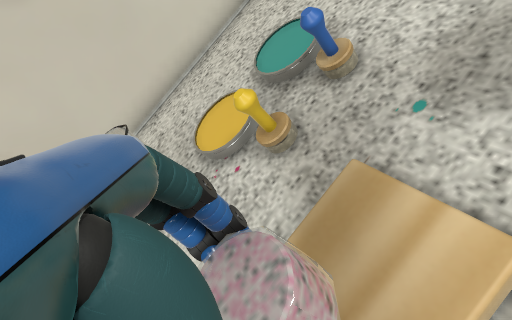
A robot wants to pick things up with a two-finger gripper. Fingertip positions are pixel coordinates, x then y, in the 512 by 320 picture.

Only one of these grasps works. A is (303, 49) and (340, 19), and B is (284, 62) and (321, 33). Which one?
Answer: A

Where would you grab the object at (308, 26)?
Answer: [[302, 50], [343, 21]]

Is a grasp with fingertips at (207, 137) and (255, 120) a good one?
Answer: No

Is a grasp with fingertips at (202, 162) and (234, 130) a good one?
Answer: No

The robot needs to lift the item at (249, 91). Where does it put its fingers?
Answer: [[241, 130], [275, 97]]

